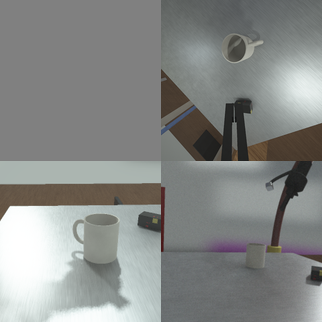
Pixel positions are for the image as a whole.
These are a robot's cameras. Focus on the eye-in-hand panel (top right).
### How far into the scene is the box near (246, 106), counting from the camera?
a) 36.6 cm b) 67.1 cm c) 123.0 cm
a)

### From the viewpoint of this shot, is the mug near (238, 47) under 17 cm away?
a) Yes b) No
b)

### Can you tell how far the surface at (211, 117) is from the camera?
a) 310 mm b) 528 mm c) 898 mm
b)

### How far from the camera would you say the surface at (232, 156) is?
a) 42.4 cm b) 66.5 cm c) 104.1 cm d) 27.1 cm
c)

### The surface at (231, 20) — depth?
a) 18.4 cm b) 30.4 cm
b)

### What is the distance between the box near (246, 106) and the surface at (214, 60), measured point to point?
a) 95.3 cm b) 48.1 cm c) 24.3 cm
c)

